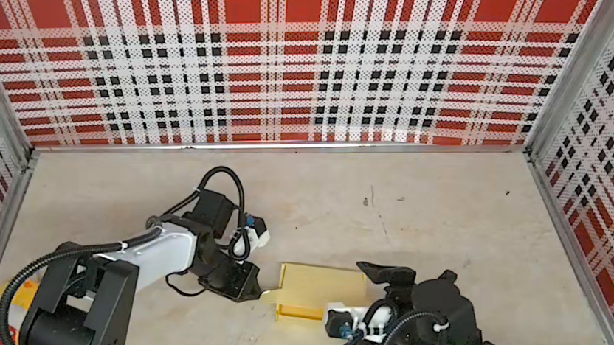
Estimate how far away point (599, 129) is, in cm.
105.6
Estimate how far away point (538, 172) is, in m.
1.25
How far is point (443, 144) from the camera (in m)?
1.27
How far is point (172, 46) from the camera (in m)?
1.08
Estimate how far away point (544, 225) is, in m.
1.10
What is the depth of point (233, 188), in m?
0.93
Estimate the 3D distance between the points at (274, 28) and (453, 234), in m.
0.54
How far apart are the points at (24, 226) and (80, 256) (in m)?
0.61
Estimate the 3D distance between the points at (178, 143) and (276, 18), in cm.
40.1
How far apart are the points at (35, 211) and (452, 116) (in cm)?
94.0
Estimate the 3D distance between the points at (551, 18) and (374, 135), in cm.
42.1
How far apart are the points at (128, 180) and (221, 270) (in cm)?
44.3
